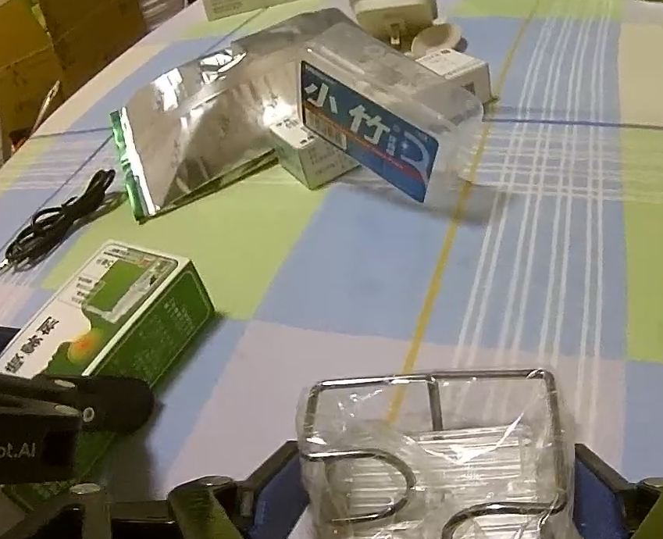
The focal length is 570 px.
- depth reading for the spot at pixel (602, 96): 12.2 in
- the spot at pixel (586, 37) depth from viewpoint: 14.9 in
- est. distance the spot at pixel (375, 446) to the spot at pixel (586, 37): 14.8 in
